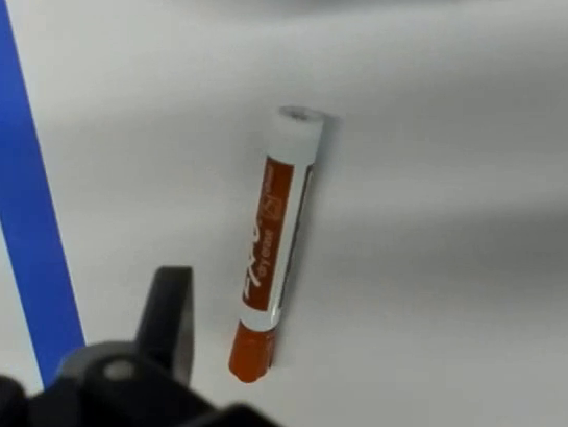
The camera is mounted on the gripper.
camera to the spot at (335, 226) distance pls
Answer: 12.4 inches
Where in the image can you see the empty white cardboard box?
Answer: This photo doesn't show any empty white cardboard box.
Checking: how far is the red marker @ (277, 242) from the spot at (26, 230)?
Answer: 4.2 inches
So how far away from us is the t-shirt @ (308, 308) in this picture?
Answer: The camera can't see the t-shirt from here.
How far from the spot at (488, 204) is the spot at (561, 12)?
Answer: 3.0 inches
